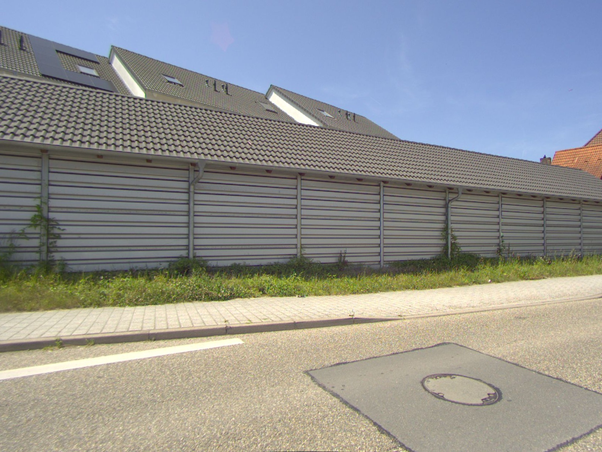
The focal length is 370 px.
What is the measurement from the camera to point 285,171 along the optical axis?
9.63m

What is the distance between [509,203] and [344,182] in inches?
294

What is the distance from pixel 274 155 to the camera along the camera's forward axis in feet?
30.9

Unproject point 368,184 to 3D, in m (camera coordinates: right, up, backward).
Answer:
(1.98, 1.16, -10.84)

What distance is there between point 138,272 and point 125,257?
623 mm

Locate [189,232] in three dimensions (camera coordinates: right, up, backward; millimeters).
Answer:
(-2513, -137, -8422)

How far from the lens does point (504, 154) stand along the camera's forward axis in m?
17.9

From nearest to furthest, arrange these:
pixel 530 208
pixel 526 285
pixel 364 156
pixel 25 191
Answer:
pixel 25 191 < pixel 526 285 < pixel 364 156 < pixel 530 208

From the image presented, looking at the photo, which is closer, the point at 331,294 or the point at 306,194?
the point at 331,294

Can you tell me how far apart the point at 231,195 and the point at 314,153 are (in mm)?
2847

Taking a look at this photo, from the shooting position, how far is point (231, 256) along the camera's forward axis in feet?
29.5

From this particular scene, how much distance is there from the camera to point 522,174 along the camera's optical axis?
50.4 feet

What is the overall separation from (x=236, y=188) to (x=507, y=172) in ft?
38.7

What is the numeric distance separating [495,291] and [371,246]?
3.42 m

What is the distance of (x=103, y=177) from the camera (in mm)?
7766

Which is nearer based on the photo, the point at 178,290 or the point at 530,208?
the point at 178,290

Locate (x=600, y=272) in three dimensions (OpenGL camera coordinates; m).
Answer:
(10.51, -1.58, -12.74)

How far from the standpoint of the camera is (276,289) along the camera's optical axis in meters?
7.96

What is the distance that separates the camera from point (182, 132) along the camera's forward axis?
9207 mm

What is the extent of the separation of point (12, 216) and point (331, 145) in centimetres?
811

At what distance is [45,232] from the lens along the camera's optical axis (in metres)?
7.33

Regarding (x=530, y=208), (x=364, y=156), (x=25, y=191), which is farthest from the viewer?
(x=530, y=208)

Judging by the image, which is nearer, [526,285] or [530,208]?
[526,285]
